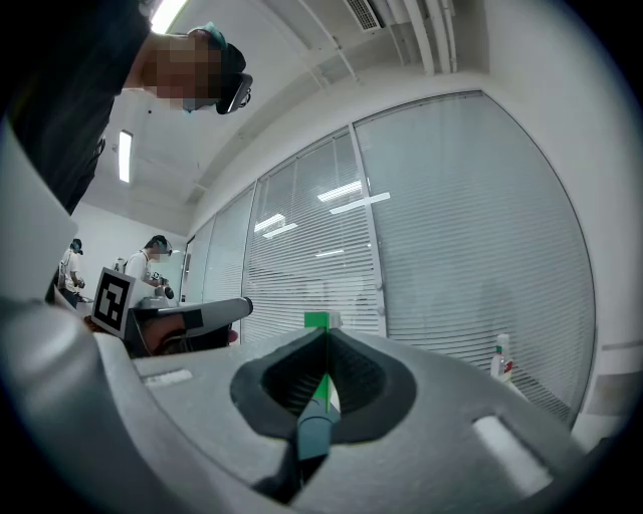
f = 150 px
Question: Of the spot at pixel (435, 253) and the spot at pixel (256, 146), is the latter farther from the camera? Return a boolean.
Answer: True

Question: the spot at pixel (384, 329) vs the spot at pixel (287, 198), which is further away
Answer: The spot at pixel (287, 198)

Question: What's the difference between how far the spot at pixel (203, 188) is and how far the spot at pixel (208, 286) is from the camera in centimeters?
Answer: ~132 centimetres

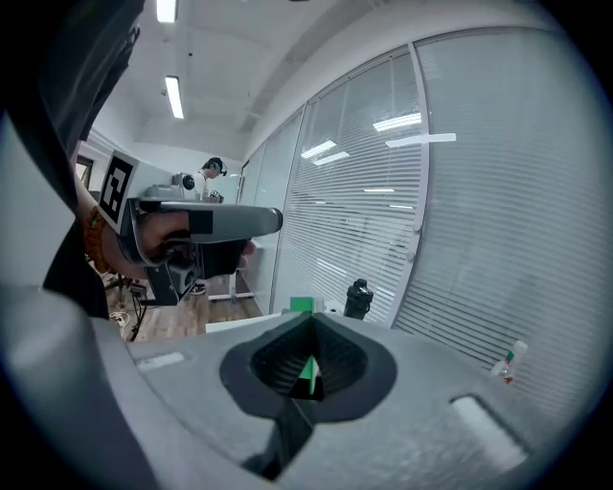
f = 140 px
Question: Of the spot at pixel (268, 272) and the spot at pixel (283, 264), is the latter farther from the camera? Return a boolean.
Answer: False

Question: the spot at pixel (316, 167) vs the spot at pixel (347, 154), which is further away
Answer: The spot at pixel (316, 167)

Question: What's the difference between how far the spot at pixel (329, 241) is and how far the spot at pixel (412, 140) is from the camera in centimeters?
Answer: ~37 centimetres

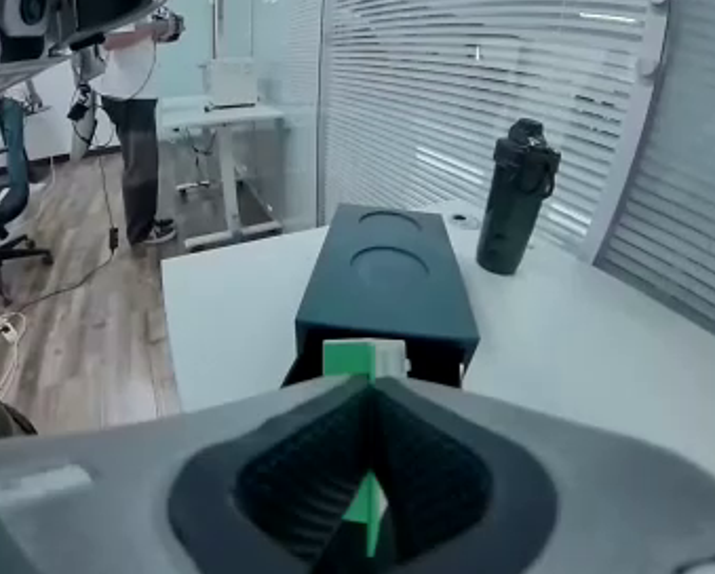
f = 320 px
Question: Of the spot at pixel (106, 412) and the spot at pixel (646, 138), is the latter farther from the camera? Return a boolean.
Answer: False

Question: the spot at pixel (549, 121) vs the spot at pixel (188, 269), which is further away
Answer: The spot at pixel (549, 121)

Question: What's the difference between how far the spot at pixel (644, 228) is and how far the spot at pixel (526, 357) is from the camera in centimeters?
Answer: ~9 centimetres

